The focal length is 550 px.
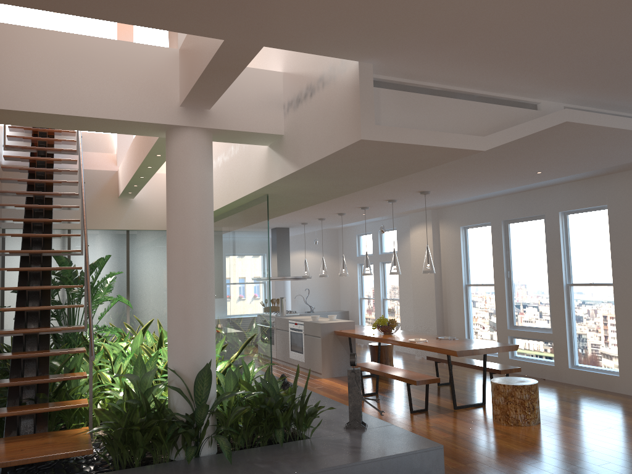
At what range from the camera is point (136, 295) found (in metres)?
7.68

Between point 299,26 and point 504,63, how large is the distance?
127 cm

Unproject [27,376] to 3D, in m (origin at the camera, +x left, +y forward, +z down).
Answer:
(2.19, 4.16, 1.06)

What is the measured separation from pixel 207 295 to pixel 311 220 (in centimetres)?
586

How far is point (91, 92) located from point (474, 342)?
499 cm

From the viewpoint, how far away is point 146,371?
3.87 meters

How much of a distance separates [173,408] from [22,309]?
1692 mm

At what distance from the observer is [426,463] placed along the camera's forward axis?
361cm

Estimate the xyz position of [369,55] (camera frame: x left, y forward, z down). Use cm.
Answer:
(-29, 297, -98)

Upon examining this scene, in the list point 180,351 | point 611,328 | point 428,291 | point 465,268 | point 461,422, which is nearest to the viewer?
point 180,351

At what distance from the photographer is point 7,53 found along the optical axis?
3.31 m

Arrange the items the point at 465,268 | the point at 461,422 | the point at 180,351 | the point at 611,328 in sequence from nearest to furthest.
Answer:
the point at 180,351 → the point at 461,422 → the point at 611,328 → the point at 465,268

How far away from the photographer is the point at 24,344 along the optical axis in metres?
4.30

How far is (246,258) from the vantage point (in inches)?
209

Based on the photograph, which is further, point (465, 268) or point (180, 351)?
point (465, 268)

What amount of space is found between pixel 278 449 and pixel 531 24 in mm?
2975

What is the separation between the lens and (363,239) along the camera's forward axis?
12.5 m

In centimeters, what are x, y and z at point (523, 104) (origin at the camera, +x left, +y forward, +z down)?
(-143, 379, -92)

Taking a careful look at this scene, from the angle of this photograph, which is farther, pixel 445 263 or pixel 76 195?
pixel 445 263

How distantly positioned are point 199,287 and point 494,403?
138 inches

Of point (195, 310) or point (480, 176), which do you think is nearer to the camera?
point (195, 310)

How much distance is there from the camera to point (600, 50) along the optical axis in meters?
2.98

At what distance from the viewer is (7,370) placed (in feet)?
17.9
